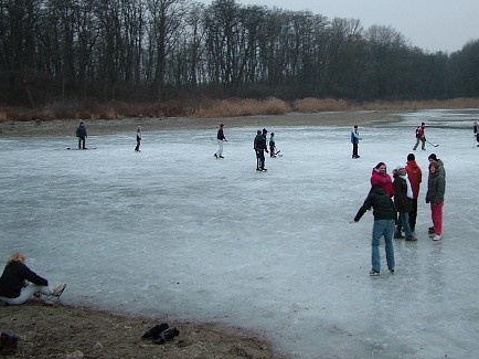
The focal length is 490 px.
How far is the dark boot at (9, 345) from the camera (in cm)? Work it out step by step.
Edge pixels: (6, 333), (6, 355)
True size ≈ 20.2 cm
Apparent size = 355 − 333 = 22 px
Distance from the camera = focal length × true size / apparent size = 490 × 20.2 / 22 = 449.9 cm
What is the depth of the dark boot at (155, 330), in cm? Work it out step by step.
Edge pixels: (143, 339), (167, 323)
True size ≈ 31.1 cm
Apparent size = √((167 − 143)² + (339 − 323)²) = 29 px
Distance from the camera = focal length × true size / apparent size = 490 × 31.1 / 29 = 525.5 cm
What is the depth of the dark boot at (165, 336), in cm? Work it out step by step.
Edge pixels: (154, 342), (178, 329)
True size ≈ 28.0 cm
Apparent size = √((178 − 154)² + (342 − 329)²) = 27 px
Distance from the camera = focal length × true size / apparent size = 490 × 28.0 / 27 = 508.1 cm
